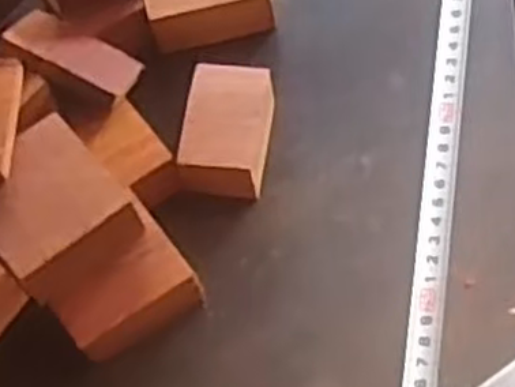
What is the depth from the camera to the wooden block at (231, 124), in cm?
44.8
